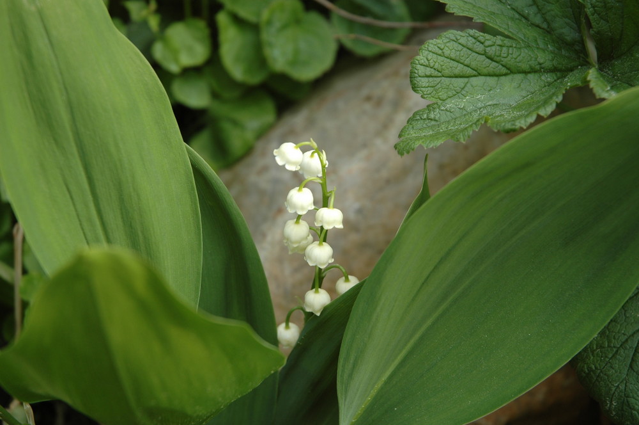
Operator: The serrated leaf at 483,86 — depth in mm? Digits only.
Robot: 251
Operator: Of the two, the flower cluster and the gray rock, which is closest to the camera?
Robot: flower cluster
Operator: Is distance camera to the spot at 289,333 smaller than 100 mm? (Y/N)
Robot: N.
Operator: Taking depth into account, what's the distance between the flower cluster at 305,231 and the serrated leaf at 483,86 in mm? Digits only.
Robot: 71
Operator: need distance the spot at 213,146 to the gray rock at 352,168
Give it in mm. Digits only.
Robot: 81
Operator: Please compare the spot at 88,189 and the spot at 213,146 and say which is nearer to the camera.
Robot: spot at 88,189
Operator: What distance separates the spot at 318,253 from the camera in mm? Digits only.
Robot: 237
